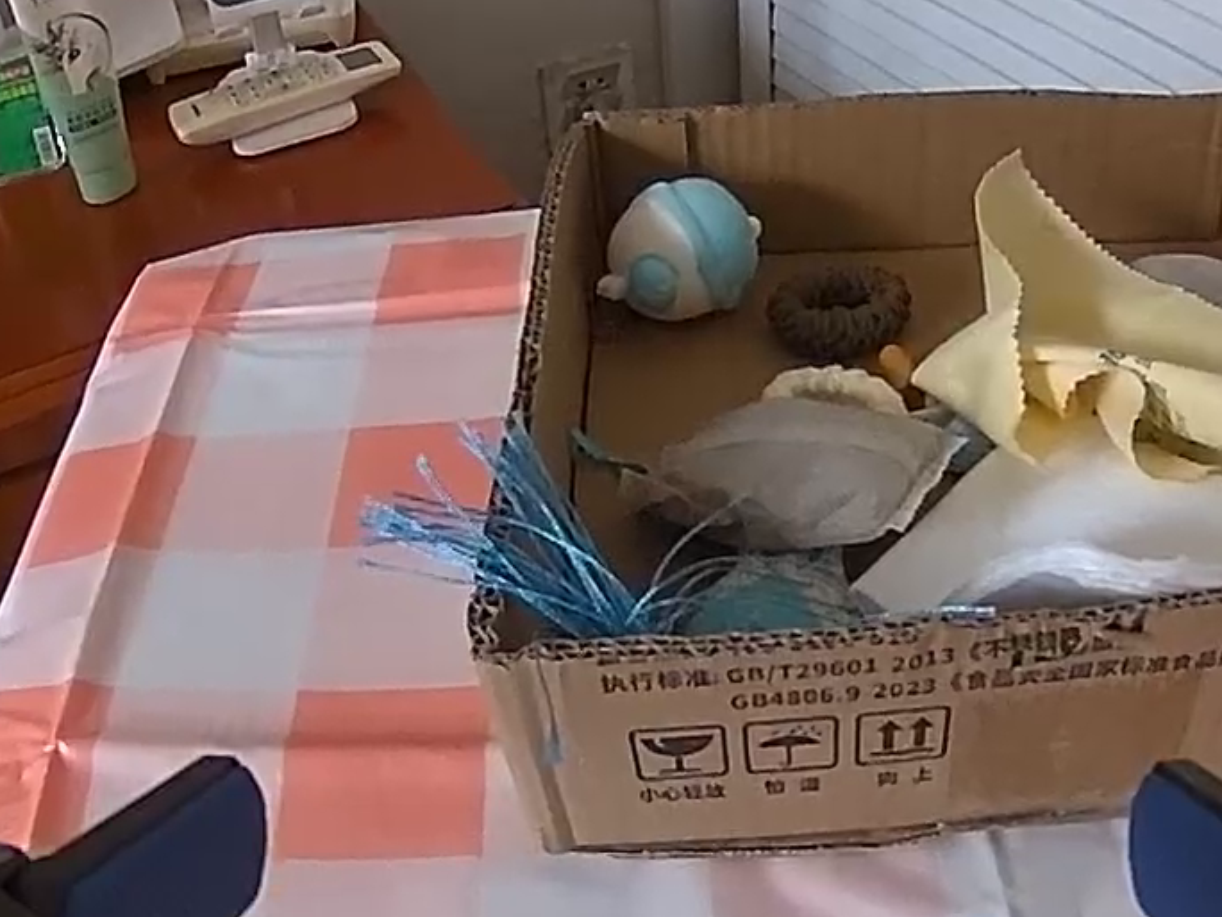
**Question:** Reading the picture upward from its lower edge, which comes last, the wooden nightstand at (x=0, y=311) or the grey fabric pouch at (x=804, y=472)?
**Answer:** the wooden nightstand

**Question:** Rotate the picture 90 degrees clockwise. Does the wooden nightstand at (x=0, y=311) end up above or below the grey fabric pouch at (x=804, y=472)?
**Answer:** above

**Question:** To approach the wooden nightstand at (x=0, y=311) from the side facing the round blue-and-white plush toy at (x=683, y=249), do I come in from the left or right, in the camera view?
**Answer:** right

